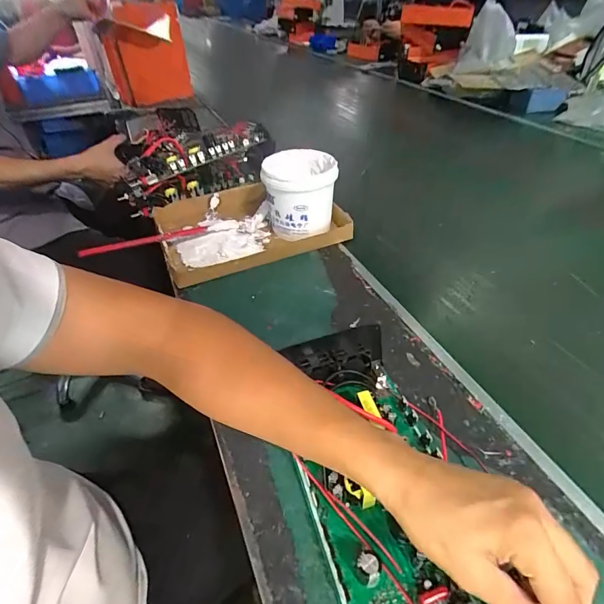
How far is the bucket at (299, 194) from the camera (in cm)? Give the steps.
Edges: (299, 148), (299, 239)
Actual span ≈ 15.9 cm
Apparent span = 239 - 148 = 91 px
Focal length ≈ 380 px
Distance = focal length · actual span / apparent span = 380 · 15.9 / 91 = 66.4 cm
